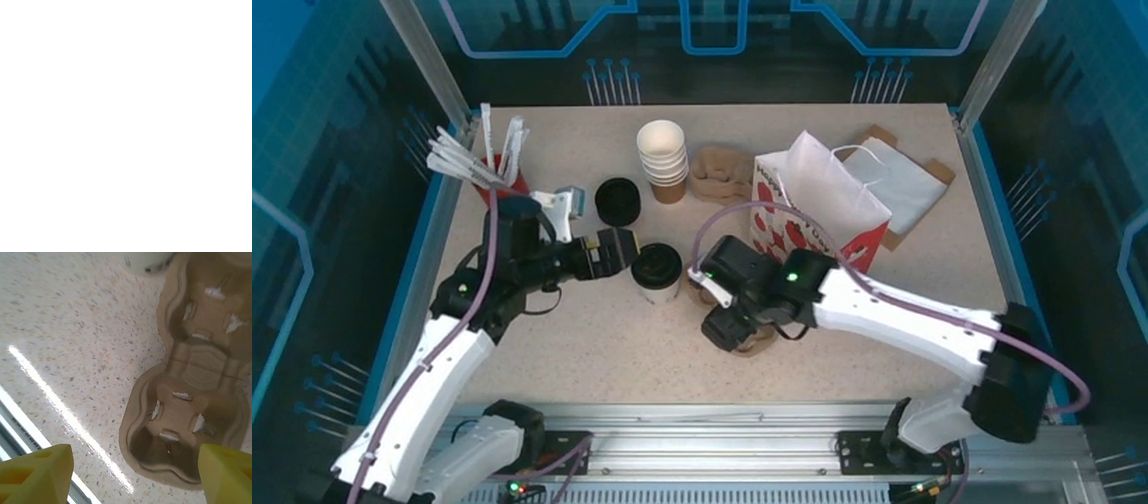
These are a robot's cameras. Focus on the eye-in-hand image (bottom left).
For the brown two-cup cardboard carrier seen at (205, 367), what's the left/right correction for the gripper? Right by 60 mm
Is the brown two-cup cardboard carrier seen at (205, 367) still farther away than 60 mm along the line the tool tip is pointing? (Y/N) Y
